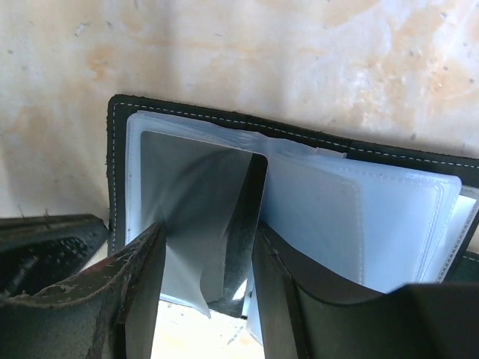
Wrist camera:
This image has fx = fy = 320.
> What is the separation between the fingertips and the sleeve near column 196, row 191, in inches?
0.7 in
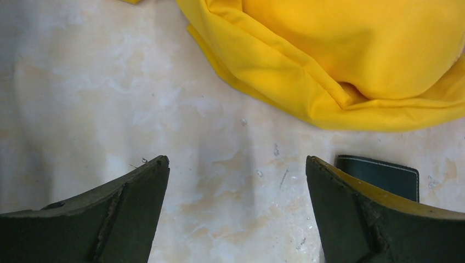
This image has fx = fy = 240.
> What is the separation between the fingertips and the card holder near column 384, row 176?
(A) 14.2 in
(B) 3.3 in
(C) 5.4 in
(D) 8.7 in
C
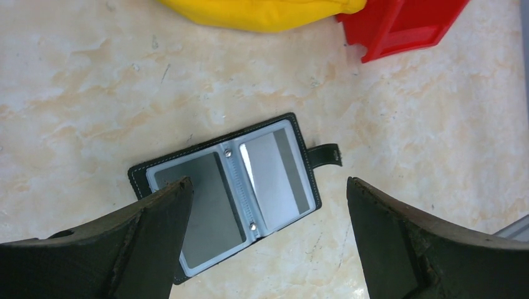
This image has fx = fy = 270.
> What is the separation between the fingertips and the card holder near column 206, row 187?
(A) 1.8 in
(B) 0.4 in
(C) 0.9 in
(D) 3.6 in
D
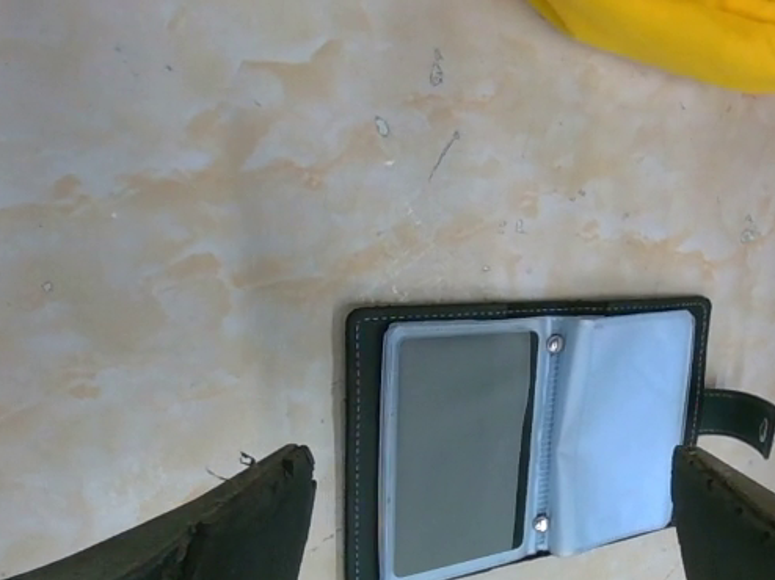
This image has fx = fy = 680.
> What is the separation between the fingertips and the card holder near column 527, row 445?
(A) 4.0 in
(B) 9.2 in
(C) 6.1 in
A
